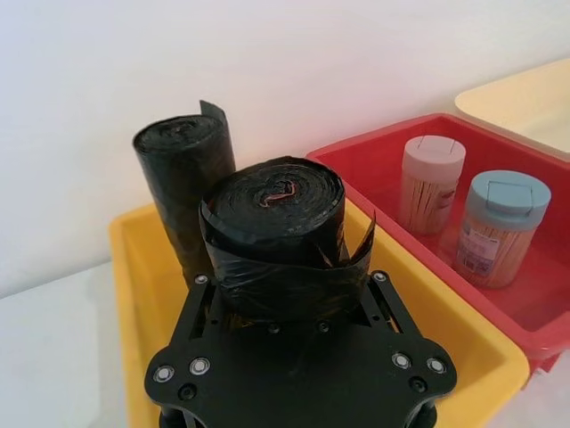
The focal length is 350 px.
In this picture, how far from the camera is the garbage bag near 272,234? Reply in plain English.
The camera is separated from the garbage bag near 272,234 by 12.0 cm.
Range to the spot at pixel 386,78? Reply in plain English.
Along the camera's viewing axis, the spot at pixel 386,78 is 40.3 cm out.
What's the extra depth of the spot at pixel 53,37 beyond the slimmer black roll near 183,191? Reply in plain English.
Along the viewing axis, the spot at pixel 53,37 lies beyond the slimmer black roll near 183,191 by 5.1 cm.
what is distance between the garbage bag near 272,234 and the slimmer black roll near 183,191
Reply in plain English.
The garbage bag near 272,234 and the slimmer black roll near 183,191 are 8.1 cm apart.
